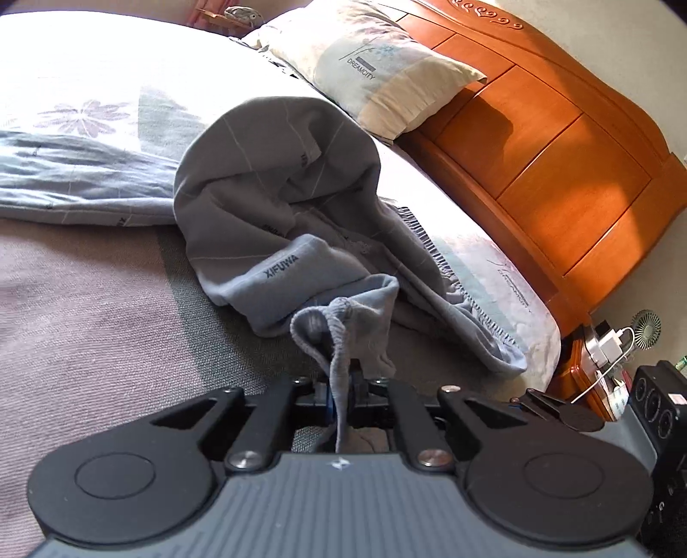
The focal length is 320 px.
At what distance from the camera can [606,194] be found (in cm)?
54.4

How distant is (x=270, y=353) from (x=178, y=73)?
509 millimetres

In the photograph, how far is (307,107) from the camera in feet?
0.611

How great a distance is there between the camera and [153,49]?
0.441 m

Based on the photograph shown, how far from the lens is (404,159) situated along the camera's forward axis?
2.432ft

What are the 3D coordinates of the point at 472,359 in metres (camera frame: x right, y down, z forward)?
(0.136, 0.072, 0.305)

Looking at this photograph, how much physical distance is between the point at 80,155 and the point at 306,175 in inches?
7.34

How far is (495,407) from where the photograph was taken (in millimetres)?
78

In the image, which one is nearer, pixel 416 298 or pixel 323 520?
pixel 323 520

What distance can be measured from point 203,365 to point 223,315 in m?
0.036

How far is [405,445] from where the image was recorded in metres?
0.064

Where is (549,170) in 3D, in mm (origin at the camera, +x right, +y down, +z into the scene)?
(523, -297, 631)

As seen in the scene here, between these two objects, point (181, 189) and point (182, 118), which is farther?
point (182, 118)

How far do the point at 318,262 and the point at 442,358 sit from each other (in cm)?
17.3

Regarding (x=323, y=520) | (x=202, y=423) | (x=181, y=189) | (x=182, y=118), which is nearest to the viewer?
(x=323, y=520)

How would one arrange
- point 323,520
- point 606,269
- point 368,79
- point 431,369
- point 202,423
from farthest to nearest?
point 368,79 > point 606,269 > point 431,369 > point 202,423 > point 323,520

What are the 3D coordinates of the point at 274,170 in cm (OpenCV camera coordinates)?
(-4.3, -7.8, 19.6)

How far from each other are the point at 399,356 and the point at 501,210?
63.8 cm

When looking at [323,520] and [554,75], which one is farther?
[554,75]

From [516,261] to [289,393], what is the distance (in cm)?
75.6

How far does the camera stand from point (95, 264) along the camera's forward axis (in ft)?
0.474

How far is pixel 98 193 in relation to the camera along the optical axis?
0.168 meters

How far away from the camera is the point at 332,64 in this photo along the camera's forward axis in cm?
74.9
